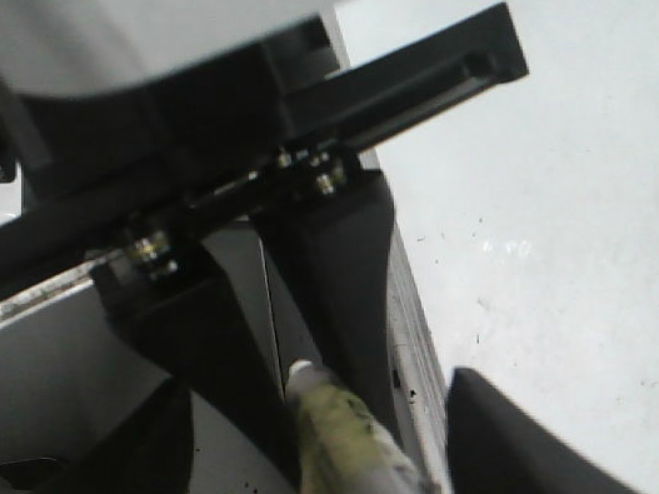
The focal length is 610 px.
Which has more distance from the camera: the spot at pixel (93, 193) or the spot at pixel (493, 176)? The spot at pixel (493, 176)
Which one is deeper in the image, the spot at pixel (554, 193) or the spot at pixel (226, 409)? The spot at pixel (554, 193)
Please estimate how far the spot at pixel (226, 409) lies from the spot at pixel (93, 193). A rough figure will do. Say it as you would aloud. Five centimetres
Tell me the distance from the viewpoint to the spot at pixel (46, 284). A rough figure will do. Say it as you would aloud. Twelve centimetres
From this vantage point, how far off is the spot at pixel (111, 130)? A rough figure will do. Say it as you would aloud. Ten centimetres
